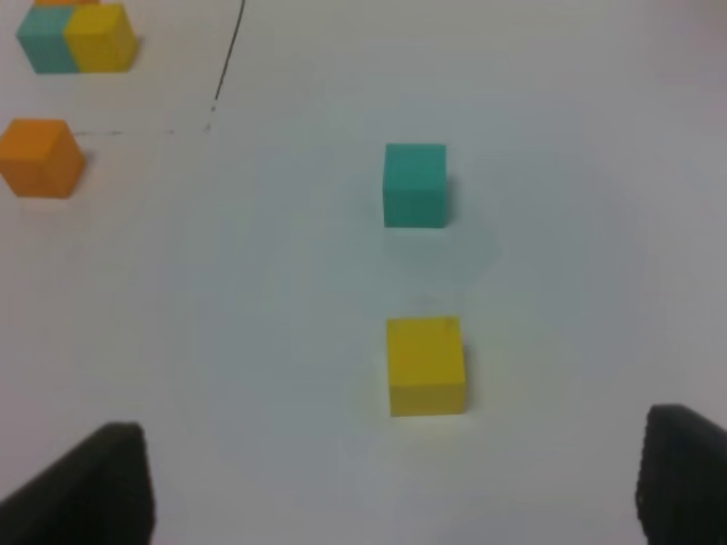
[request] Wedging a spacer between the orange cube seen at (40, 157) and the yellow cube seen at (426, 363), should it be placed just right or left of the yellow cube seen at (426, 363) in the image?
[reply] Left.
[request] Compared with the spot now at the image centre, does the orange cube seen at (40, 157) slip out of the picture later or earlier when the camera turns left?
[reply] Later.
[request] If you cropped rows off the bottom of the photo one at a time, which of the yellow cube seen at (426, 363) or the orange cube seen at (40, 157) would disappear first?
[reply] The yellow cube.
